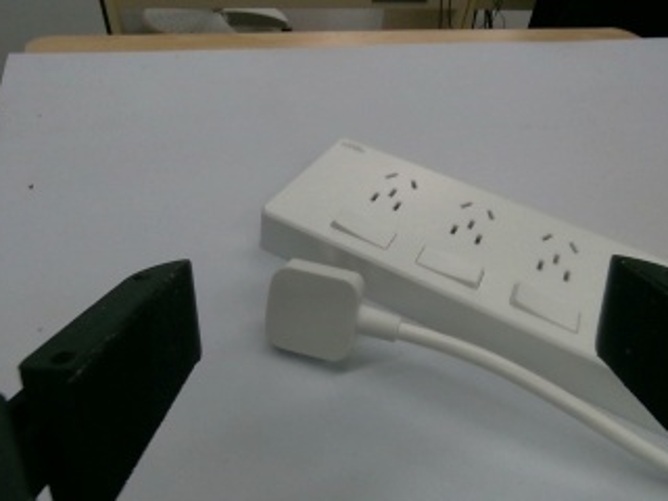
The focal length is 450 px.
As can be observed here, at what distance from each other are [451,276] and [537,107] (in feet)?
0.901

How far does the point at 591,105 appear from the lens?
0.414m

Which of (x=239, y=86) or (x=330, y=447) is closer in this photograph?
(x=330, y=447)

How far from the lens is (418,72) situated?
0.427 metres

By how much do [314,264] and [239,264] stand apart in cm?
5.7

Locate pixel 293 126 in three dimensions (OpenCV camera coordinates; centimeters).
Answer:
(-2.9, -9.0, 32.9)

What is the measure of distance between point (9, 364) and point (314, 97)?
27.5cm

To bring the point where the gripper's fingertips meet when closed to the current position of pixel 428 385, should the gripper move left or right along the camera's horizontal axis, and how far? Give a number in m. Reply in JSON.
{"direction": "right", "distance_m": 0.026}

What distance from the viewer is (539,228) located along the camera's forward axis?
23.1cm

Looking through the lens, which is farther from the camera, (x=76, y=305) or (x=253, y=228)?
(x=253, y=228)

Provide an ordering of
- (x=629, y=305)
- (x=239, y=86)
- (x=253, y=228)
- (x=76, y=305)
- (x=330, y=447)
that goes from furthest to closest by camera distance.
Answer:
(x=239, y=86)
(x=253, y=228)
(x=76, y=305)
(x=330, y=447)
(x=629, y=305)

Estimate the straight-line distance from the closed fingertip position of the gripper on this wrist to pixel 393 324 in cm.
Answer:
6.9

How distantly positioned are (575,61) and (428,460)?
503 mm

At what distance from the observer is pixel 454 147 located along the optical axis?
0.332 meters

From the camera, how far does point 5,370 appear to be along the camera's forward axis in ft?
0.575

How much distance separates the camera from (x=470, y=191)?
24.9 cm

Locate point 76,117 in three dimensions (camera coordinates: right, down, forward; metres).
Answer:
(-0.172, -0.089, 0.308)

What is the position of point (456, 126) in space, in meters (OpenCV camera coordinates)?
(0.097, -0.098, 0.355)

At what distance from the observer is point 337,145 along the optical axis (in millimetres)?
268

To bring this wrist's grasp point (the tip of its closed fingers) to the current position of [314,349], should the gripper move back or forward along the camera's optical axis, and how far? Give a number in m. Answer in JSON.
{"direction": "forward", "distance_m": 0.070}

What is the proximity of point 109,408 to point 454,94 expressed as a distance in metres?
0.392

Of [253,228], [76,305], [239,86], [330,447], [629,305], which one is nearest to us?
[629,305]

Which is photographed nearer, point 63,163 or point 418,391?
point 418,391

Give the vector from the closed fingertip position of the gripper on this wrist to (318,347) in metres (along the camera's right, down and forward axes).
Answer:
(-0.020, 0.031, 0.070)

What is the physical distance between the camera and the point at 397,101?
1.236ft

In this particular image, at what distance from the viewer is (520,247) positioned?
0.219 m

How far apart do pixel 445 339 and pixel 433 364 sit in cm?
2.4
